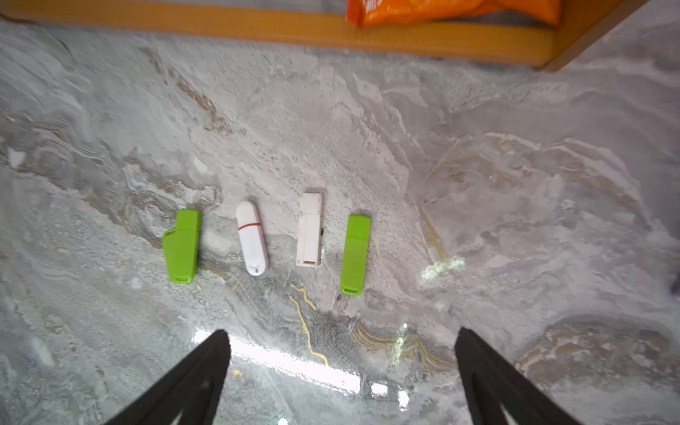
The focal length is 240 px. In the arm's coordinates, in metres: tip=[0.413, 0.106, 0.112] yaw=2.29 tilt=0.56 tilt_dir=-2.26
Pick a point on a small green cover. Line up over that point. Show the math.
Small green cover: pixel (355, 254)
Spot straight below the gripper: (353, 290)
Offset right in the picture ≈ 0.002 m
Offset up in the picture ≈ 0.026 m
Picture right, in the arm's axes = (cos(yaw), sin(yaw)) = (cos(2.29), sin(2.29)) = (-0.659, 0.752)
Picture up, in the arm's axes = (-sin(yaw), cos(yaw)) = (-0.752, -0.659)
Move = offset right × picture right + offset up × picture up = 0.002 × (-0.659, 0.752) + 0.026 × (-0.752, -0.659) = (-0.021, -0.016) m
New position = tip + move = (0.413, 0.106) + (-0.021, -0.016) = (0.392, 0.090) m
Distance to move = √((-0.021)² + (-0.016)²) = 0.026 m
Lined up before the move (within 0.02 m)? 0.026 ≥ 0.02, so no
